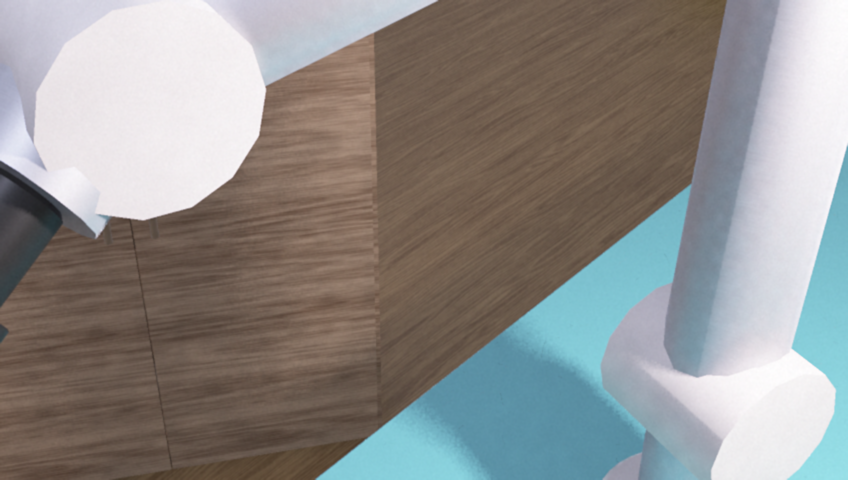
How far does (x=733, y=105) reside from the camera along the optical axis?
609mm

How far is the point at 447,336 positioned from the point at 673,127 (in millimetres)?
954

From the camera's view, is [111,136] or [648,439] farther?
[648,439]

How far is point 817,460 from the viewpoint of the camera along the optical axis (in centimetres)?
90.2

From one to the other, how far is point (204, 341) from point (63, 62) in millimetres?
1253

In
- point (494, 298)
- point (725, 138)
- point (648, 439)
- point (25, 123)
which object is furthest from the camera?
point (494, 298)

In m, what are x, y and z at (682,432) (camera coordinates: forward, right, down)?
(0.704, 0.158, 0.118)

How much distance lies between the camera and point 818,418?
72.2 cm

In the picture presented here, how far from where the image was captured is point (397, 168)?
8.399 ft

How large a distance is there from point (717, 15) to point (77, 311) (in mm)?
2245

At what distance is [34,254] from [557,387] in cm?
56.3

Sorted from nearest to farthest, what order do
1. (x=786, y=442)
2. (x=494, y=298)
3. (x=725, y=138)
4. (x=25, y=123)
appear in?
(x=25, y=123) → (x=725, y=138) → (x=786, y=442) → (x=494, y=298)

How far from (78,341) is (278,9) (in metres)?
1.235

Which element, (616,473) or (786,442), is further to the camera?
(616,473)

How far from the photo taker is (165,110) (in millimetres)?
488

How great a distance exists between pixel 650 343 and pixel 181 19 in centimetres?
38.9

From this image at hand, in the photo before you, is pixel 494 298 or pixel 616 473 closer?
pixel 616 473

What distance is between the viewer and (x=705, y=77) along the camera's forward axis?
9.640 ft

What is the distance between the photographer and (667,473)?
29.69 inches

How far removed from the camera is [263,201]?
5.139ft

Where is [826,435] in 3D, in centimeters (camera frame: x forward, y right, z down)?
(92.5, 32.4, 15.7)

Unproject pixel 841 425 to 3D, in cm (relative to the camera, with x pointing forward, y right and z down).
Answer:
(93.4, 34.0, 15.1)

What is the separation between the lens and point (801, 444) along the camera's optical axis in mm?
728
